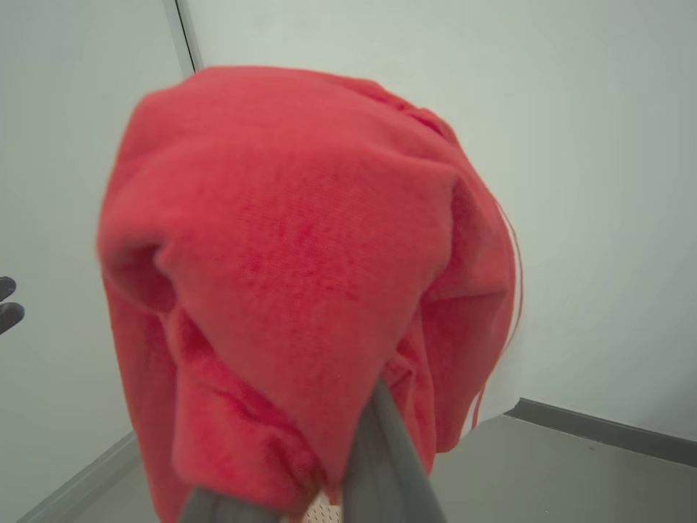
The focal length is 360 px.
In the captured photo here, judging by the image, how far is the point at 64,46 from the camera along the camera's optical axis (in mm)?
517

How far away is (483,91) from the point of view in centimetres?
48.7

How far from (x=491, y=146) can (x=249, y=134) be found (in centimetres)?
50.5

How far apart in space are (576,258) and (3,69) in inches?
32.96

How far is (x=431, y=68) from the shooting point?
510 millimetres

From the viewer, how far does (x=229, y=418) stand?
0.062 m

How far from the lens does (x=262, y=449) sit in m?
0.060

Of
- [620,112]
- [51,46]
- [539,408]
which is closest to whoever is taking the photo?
[620,112]

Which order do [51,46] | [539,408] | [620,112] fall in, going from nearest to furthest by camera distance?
[620,112] < [51,46] < [539,408]

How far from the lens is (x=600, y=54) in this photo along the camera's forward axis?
411mm

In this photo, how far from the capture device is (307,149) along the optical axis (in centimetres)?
6.7

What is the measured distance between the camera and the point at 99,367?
587 mm

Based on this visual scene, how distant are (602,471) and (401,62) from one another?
70.3cm

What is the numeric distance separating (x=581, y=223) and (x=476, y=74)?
24.1cm

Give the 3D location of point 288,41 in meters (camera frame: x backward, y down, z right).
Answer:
(-0.604, -0.367, -0.100)

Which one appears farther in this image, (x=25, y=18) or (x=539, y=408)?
(x=539, y=408)

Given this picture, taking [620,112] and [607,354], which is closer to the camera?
[620,112]

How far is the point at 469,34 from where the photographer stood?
1.542 feet

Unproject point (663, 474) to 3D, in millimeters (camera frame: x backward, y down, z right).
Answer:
(-511, 325, 484)

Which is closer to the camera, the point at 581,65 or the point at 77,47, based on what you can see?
the point at 581,65

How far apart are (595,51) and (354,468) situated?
524 mm

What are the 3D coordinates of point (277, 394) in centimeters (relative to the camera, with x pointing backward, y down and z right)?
(-6.0, 2.3, -1.2)

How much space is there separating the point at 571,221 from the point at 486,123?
17.4cm
